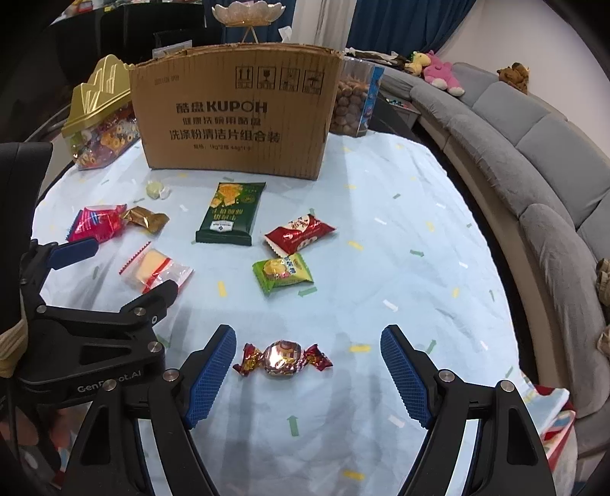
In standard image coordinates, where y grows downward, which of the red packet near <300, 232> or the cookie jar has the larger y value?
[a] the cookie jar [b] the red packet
b
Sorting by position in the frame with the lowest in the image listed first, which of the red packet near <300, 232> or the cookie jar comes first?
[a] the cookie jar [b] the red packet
b
